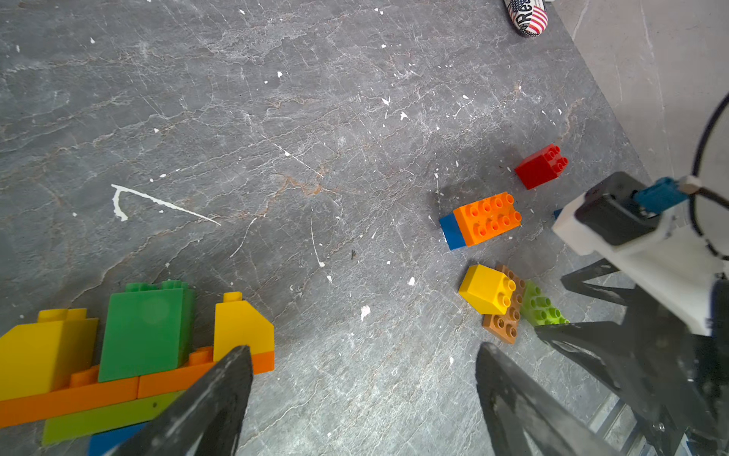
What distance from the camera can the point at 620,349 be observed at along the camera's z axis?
0.574 ft

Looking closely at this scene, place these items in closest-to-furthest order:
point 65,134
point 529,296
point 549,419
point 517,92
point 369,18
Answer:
point 549,419 → point 65,134 → point 529,296 → point 369,18 → point 517,92

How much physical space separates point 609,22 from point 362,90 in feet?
1.951

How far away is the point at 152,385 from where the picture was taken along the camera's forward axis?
4.91 inches

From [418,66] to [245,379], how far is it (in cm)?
33.7

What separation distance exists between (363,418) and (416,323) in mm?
77

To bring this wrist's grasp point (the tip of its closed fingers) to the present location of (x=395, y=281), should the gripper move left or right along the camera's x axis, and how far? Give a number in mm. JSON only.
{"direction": "right", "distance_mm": 28}

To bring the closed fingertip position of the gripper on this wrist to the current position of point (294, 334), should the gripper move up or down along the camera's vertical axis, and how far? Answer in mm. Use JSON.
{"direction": "down", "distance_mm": 27}

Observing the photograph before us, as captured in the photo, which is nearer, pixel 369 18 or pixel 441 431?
pixel 441 431

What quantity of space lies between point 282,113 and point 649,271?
0.921 feet

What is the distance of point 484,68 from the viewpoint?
0.366 metres

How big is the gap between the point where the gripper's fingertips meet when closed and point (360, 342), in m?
0.110

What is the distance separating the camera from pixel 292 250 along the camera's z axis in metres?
0.198

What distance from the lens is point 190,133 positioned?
194 mm

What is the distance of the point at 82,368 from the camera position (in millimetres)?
133

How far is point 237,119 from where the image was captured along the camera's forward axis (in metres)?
0.210

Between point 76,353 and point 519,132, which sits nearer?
point 76,353

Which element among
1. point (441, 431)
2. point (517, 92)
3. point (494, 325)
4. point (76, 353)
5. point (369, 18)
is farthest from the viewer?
point (517, 92)

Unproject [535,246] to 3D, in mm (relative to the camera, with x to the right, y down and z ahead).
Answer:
(206, 31, 303)

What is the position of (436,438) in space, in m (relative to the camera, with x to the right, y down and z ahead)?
(0.058, 0.162, 0.200)

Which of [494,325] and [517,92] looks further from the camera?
[517,92]

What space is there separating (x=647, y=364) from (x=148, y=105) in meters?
0.382

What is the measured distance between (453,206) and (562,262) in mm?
167

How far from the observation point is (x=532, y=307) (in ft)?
0.874

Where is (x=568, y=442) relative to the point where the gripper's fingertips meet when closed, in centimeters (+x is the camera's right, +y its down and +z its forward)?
(4.5, -0.4, -3.9)

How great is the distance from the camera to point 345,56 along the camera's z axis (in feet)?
0.898

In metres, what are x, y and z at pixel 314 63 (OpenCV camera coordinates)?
(-0.049, -0.145, 0.255)
